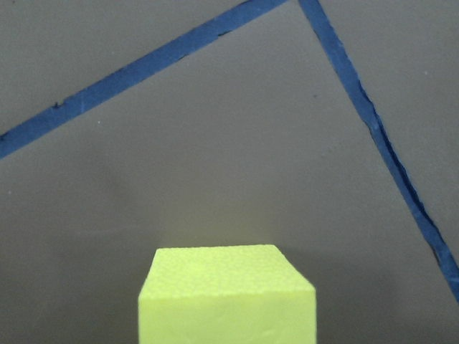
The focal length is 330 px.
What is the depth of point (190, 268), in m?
0.13
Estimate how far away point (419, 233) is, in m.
0.18
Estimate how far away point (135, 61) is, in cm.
16.3
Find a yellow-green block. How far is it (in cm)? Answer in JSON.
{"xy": [224, 294], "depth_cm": 10.5}
